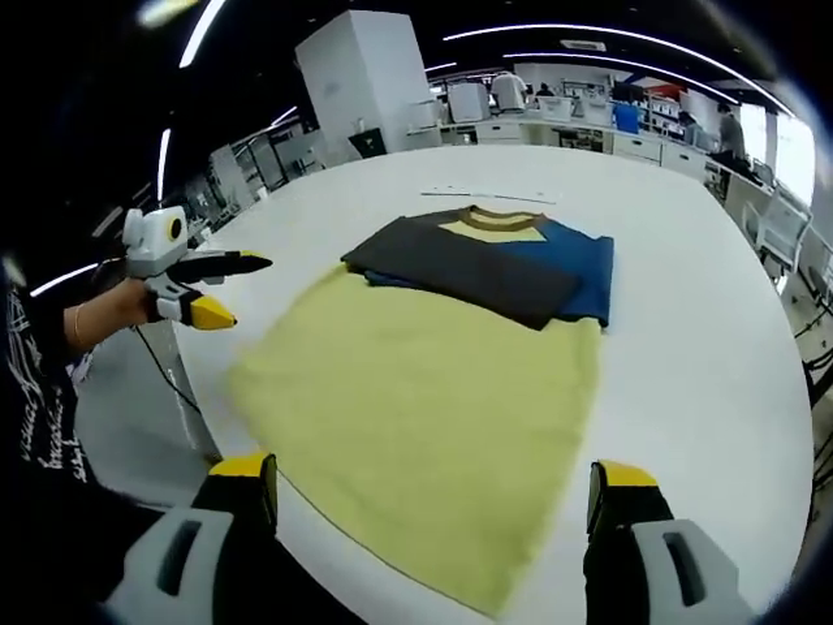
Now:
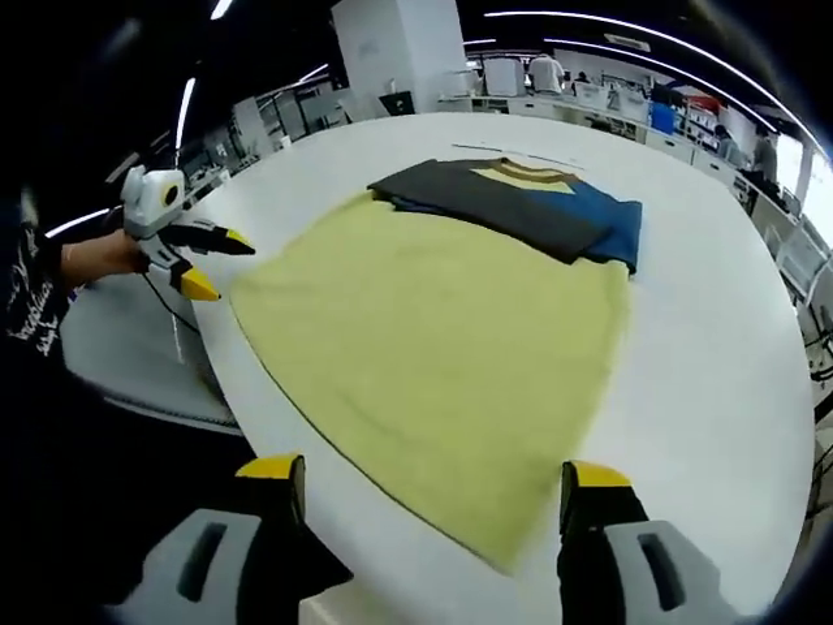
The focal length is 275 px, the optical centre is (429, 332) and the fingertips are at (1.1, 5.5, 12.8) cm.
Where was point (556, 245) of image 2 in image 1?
[526, 311]
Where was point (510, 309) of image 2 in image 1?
[481, 392]
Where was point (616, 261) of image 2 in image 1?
[587, 318]
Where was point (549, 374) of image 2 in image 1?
[520, 453]
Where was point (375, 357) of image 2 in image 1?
[361, 448]
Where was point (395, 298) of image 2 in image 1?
[374, 389]
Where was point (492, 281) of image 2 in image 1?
[463, 363]
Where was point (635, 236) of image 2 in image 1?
[607, 282]
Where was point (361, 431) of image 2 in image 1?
[357, 513]
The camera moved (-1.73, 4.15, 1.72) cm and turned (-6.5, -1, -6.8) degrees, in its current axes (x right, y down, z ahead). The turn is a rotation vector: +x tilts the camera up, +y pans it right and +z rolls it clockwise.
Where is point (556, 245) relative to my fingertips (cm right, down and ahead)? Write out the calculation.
Same point in image 1: (526, 311)
Lens distortion: too large to triangulate
Depth by eye ≈ 21.9 cm
Right of the camera ≈ 11.3 cm
Down from the camera ≈ -7.8 cm
From the fingertips = (right, down, depth) - fingertips = (11.3, -7.8, 21.9) - (1.1, 5.5, 12.8) = (10.2, -13.3, 9.1) cm
Between the fingers? no
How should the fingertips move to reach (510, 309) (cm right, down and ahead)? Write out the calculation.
Same point in image 1: (481, 392)
Lens distortion: small
Corrected for the turn = (481, 392) rotated by (6.5, 1, 6.8) degrees = (479, 366)
Disparity in y = 366 - 309 = 57 px
Pixels from centre = 366 - 332 = 34 px
Depth = (focal length × move down - pixels from centre × move ahead) / disparity = (275 × 4.15 - 34 × 1.72) / 57 = (1141.25 - 58.48) / 57 = 1082.77 / 57 = 19.0 cm
Right of the camera ≈ 5.7 cm
Down from the camera ≈ -1.7 cm
From the fingertips = (right, down, depth) - fingertips = (5.7, -1.7, 19.0) - (1.1, 5.5, 12.8) = (4.6, -7.2, 6.2) cm
Between the fingers? no
